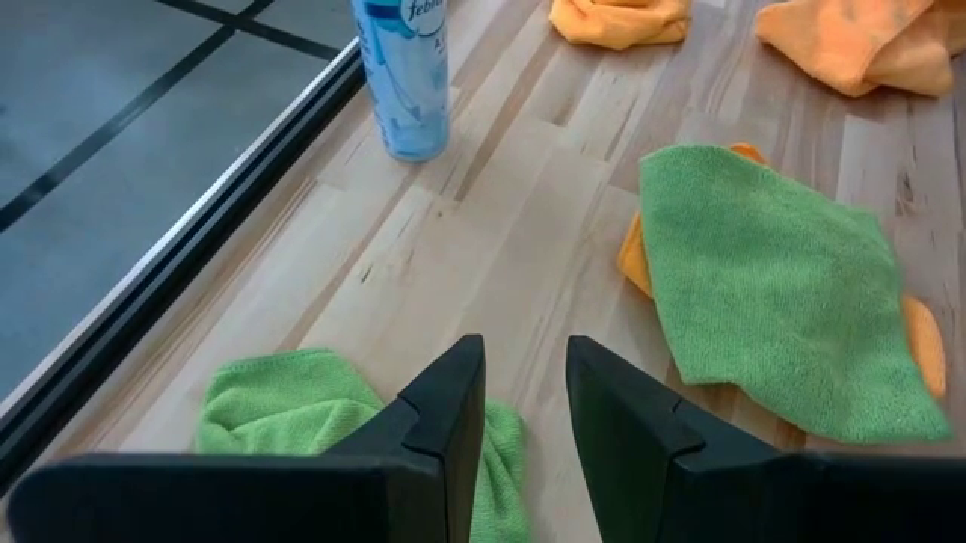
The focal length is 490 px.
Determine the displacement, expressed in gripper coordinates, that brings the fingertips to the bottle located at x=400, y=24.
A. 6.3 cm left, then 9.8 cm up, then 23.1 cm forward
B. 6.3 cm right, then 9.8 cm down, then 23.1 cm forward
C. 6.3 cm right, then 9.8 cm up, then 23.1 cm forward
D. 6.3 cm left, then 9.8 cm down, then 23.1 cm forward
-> A
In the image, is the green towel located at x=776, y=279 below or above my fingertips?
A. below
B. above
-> B
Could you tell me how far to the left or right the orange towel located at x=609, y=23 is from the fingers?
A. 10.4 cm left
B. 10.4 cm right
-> B
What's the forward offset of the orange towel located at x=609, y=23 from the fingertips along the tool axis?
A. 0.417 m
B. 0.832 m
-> A
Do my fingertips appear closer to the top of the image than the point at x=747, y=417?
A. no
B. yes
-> B
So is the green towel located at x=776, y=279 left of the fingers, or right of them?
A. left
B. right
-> B
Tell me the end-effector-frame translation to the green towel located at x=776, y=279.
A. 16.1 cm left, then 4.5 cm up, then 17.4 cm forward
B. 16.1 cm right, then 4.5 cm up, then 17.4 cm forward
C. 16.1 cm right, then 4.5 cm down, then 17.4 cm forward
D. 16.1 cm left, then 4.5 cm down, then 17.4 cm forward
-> C
